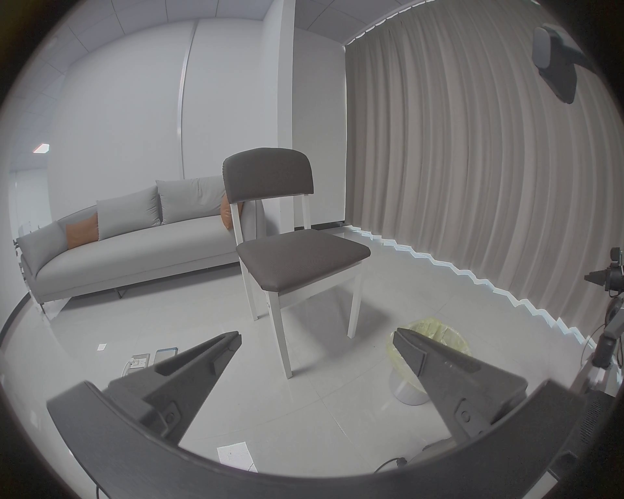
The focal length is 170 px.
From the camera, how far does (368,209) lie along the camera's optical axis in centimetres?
205.7

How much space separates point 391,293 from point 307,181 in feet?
2.76

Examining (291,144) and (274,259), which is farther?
(291,144)

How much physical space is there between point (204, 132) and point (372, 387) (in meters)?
2.31

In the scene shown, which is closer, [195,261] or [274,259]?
[274,259]

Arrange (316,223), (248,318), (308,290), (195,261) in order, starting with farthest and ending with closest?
(316,223) → (195,261) → (248,318) → (308,290)

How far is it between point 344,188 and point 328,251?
6.728 feet

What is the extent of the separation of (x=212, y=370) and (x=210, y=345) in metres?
0.01

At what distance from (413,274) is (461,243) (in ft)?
1.79

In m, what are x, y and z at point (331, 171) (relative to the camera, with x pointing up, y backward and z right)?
(1.068, -2.152, 0.260)

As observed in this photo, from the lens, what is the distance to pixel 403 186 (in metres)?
1.56

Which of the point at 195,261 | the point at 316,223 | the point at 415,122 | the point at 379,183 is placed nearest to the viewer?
the point at 195,261

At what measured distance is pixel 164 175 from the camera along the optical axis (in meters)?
1.27

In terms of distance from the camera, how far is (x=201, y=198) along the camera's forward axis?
1.29 metres

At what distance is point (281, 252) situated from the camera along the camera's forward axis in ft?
1.73

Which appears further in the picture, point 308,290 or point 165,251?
point 165,251

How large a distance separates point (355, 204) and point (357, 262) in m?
1.91

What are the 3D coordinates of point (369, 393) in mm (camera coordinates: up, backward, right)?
(-510, -470, 200)

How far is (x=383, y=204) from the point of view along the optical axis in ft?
6.11

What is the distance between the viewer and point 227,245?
3.544 ft

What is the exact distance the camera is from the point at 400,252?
1632 millimetres

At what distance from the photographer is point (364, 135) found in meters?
1.82

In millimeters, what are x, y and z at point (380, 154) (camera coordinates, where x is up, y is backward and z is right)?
(1082, -1670, 761)
